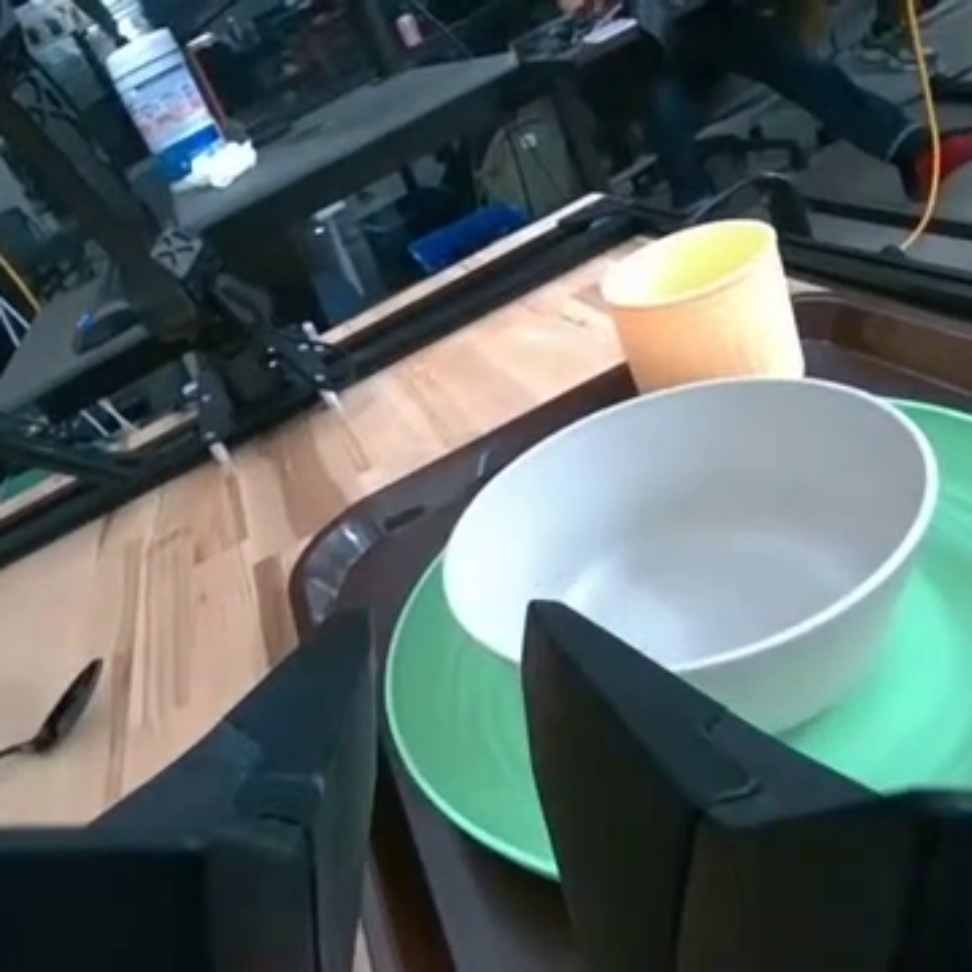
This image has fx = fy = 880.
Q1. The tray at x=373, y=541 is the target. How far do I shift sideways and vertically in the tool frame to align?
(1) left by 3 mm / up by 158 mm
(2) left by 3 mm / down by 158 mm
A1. (2) left by 3 mm / down by 158 mm

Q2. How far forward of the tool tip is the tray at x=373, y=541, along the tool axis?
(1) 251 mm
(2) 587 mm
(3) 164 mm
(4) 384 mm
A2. (4) 384 mm

